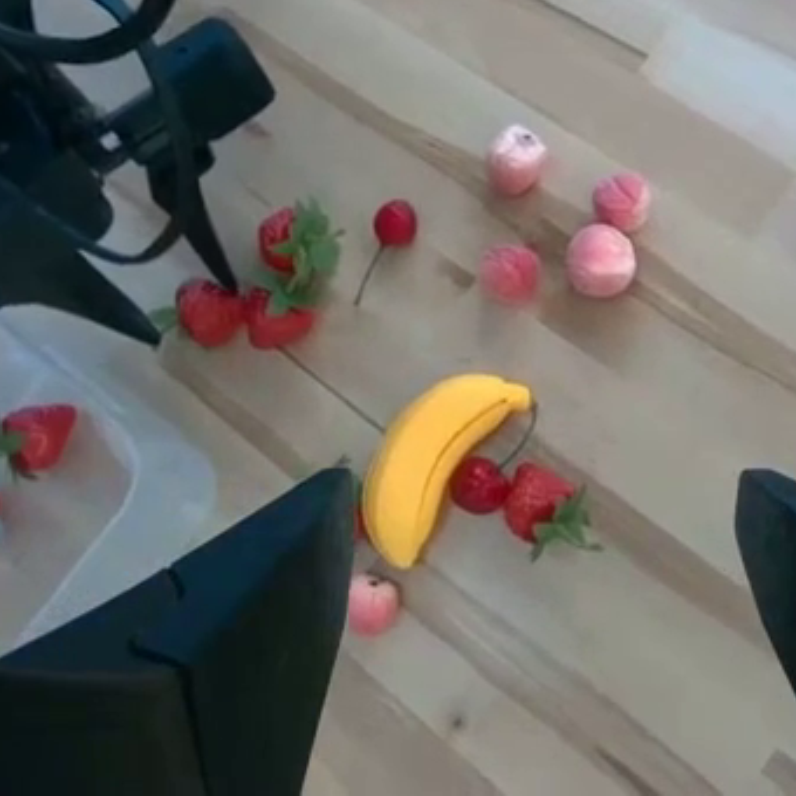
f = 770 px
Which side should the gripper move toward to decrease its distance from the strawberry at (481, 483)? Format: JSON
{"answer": "left"}

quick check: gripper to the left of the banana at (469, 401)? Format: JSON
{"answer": false}

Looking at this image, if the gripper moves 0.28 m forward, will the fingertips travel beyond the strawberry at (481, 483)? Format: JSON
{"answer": true}

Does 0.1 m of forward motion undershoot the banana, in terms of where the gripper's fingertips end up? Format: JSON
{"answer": true}

